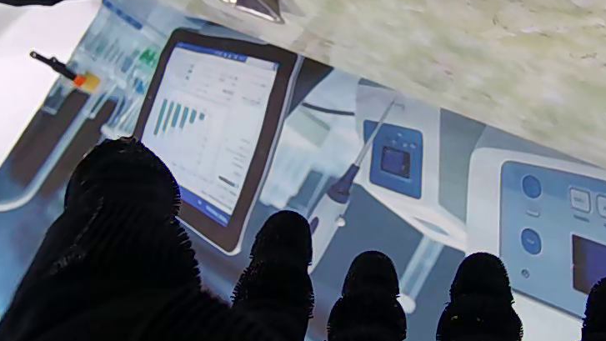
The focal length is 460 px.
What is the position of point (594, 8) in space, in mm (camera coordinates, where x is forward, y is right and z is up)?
(212, 147, 82)

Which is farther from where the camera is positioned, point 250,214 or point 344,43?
point 250,214

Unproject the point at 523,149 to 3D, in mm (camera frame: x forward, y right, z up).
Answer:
(569, 289, 27)

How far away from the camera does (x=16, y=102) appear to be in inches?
61.47

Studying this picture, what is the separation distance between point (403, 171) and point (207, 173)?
0.37 metres

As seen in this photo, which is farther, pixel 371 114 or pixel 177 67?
pixel 177 67

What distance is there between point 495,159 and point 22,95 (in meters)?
1.50

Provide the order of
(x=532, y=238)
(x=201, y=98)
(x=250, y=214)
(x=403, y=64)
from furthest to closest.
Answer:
1. (x=201, y=98)
2. (x=250, y=214)
3. (x=532, y=238)
4. (x=403, y=64)

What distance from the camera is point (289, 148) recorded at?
77.5cm

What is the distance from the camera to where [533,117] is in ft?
1.25

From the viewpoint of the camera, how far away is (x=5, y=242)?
1.09 m

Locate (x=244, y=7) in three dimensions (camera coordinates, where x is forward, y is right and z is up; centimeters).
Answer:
(53.4, -6.7, 19.0)

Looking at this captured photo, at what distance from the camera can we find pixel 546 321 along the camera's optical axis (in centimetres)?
51.0

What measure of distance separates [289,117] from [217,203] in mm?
195

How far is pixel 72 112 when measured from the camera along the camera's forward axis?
1117 millimetres

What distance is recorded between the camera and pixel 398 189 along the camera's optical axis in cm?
65.3

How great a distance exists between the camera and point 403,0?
30.8 centimetres

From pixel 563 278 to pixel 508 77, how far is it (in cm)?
31.0

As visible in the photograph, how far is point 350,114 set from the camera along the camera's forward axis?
738mm

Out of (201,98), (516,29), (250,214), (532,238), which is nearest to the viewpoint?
(516,29)

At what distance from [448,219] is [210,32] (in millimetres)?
648

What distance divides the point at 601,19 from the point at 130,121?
946mm

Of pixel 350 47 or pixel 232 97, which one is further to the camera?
pixel 232 97
